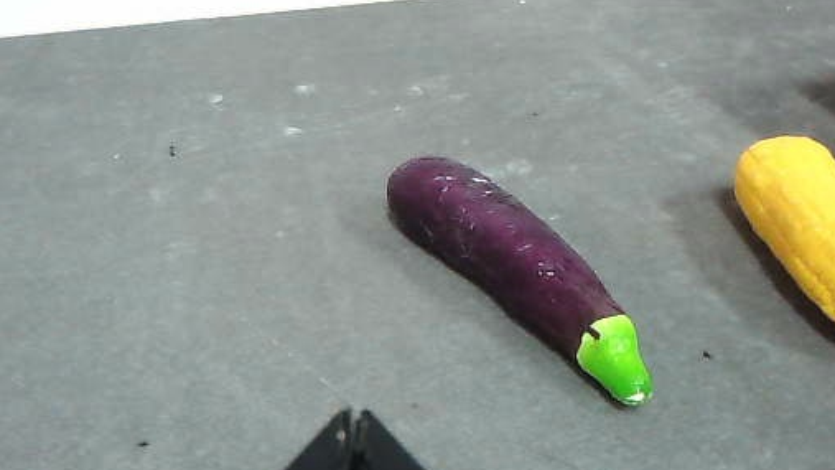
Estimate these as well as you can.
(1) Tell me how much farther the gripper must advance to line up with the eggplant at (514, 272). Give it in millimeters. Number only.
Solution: 174
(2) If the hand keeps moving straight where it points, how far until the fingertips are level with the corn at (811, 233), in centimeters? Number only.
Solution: 18.1
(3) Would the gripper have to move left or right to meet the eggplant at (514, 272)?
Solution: right
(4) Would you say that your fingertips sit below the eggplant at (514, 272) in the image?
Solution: yes
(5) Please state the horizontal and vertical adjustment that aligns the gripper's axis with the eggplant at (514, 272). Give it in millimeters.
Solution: right by 66, down by 31
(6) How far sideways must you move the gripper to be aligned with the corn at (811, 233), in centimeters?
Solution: right by 18.7
